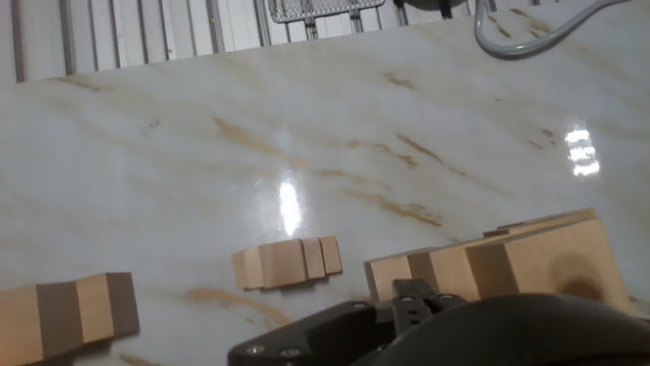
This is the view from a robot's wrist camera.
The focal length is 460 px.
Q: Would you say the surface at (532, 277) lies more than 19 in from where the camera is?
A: No.
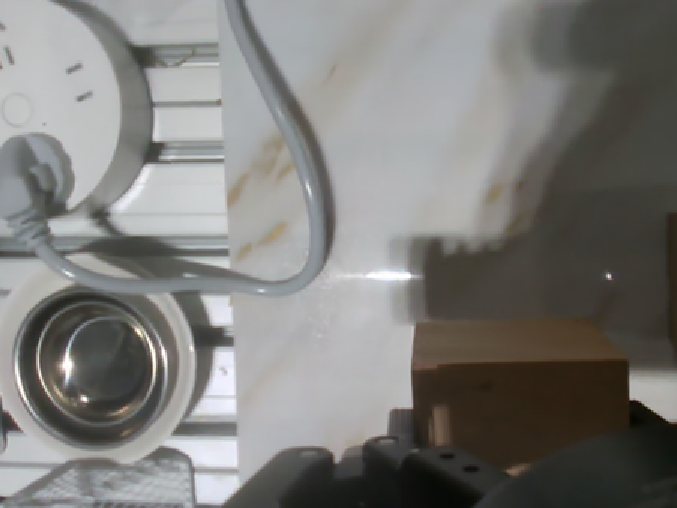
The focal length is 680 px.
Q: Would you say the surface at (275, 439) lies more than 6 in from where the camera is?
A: Yes.
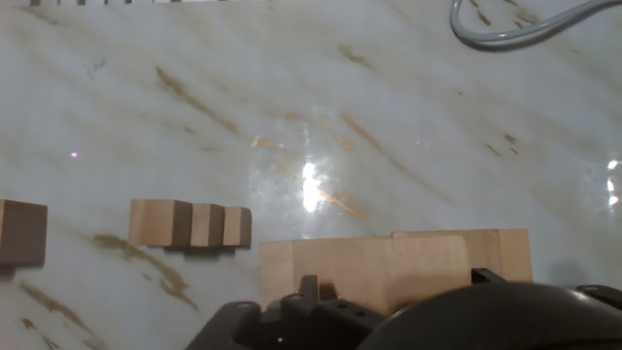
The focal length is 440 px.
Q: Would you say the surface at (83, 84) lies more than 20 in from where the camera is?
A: No.
